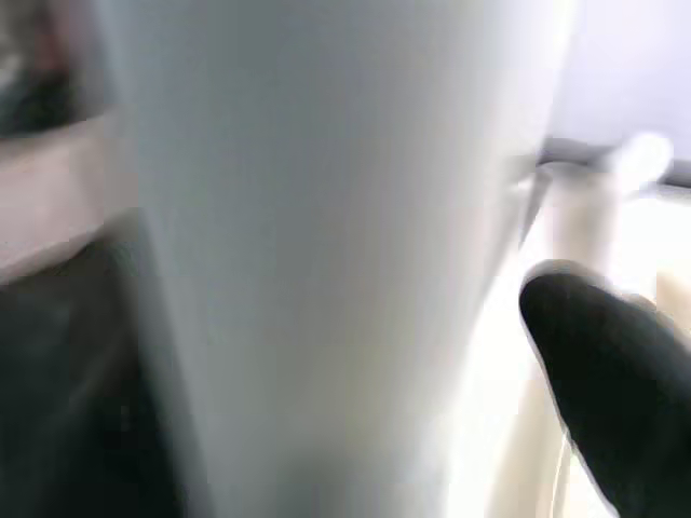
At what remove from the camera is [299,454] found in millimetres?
90

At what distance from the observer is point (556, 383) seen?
0.08 meters

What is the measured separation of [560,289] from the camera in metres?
0.08

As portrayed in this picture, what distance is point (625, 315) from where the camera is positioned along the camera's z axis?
7.5 cm

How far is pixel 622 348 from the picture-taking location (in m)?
0.07

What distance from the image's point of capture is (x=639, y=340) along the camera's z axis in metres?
0.07

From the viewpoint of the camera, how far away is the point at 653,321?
74 millimetres

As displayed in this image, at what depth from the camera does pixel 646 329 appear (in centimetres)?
7.2

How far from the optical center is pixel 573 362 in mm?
79
